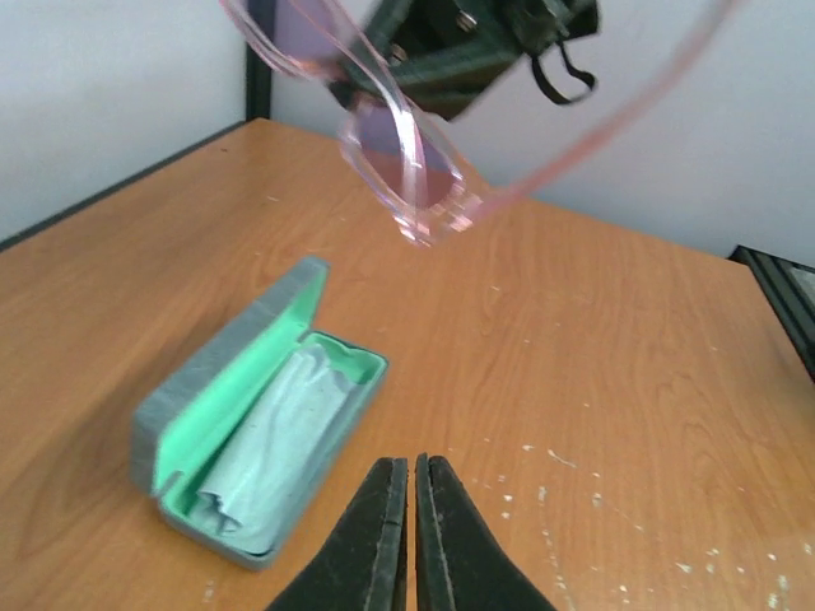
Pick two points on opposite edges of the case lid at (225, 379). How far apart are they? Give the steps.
Physical span ~ 16.1 cm
Edges: (131, 469), (323, 288)
Apparent span = sqrt((323 - 131)**2 + (469 - 288)**2) = 264 px
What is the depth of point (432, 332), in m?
0.420
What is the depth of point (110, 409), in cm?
30.3
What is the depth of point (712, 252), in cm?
70.3
